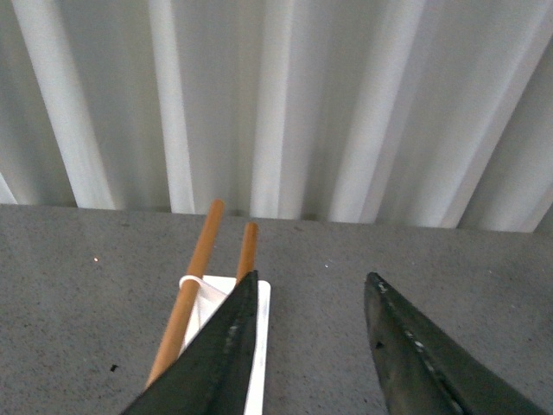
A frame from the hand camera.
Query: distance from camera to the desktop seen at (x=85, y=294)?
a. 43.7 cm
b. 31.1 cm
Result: a.
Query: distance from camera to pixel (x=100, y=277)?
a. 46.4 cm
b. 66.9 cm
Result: a.
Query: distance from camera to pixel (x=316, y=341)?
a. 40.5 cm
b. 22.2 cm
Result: a.
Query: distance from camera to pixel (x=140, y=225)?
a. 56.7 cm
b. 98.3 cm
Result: a.
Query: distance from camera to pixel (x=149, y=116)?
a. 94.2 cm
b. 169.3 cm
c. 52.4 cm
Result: c.
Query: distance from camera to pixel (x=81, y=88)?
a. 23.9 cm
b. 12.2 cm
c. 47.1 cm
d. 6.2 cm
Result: c.
